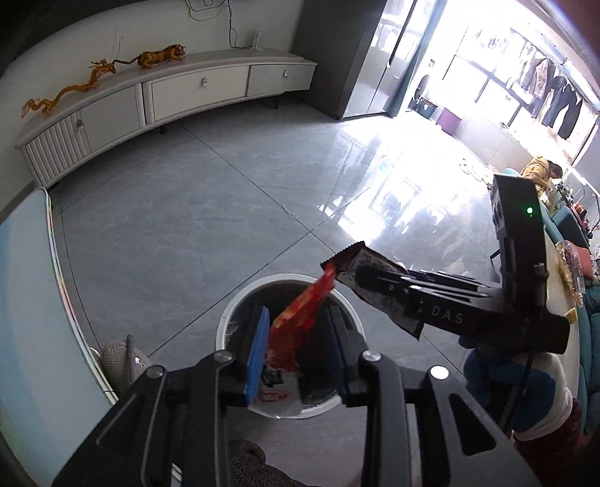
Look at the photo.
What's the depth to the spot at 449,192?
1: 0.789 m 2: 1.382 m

2

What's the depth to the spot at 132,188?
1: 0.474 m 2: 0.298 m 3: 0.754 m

3

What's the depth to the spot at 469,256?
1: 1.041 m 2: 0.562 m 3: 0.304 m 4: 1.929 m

1

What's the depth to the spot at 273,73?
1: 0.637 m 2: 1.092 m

2

